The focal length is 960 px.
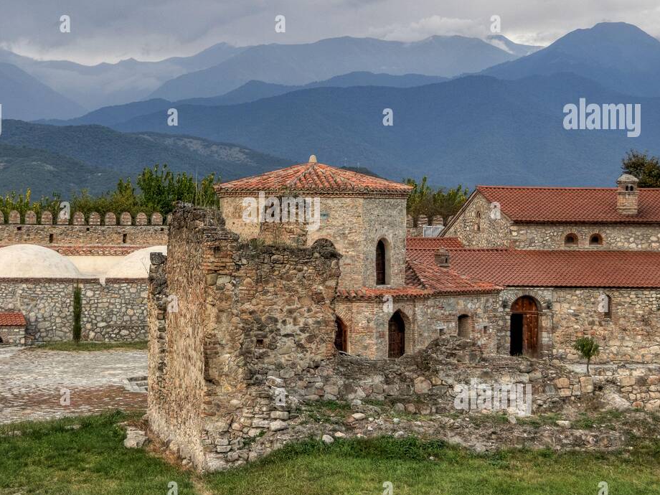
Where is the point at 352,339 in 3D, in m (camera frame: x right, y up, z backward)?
(0.61, -2.50, -26.20)

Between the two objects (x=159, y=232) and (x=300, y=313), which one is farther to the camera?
(x=159, y=232)

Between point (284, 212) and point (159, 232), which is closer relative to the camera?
point (284, 212)

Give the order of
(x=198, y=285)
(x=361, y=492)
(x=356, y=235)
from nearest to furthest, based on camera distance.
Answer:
(x=361, y=492) → (x=198, y=285) → (x=356, y=235)

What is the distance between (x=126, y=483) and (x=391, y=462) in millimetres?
3667

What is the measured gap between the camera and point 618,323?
3670cm

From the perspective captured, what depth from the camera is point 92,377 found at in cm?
2498

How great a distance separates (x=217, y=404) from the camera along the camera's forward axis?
13428mm

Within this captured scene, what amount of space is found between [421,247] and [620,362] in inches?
368

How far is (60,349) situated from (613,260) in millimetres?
21768

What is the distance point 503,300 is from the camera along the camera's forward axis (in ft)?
119

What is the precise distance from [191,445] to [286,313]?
7.88 ft

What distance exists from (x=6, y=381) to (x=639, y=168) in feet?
166

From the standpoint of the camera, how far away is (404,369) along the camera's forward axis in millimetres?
14934

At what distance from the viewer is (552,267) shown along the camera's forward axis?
37.9 m

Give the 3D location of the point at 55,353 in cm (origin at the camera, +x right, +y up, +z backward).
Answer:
(-864, -333, -2994)

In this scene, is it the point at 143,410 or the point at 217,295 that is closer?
the point at 217,295

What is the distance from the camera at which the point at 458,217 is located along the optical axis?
44.6 m

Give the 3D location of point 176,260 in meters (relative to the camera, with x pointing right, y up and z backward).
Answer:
(-2.51, -0.21, -15.64)

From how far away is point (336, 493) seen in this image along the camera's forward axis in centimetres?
1174

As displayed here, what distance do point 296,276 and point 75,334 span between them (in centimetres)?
2093

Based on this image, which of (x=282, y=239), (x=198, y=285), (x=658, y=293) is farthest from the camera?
(x=658, y=293)

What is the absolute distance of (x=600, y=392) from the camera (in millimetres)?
14954
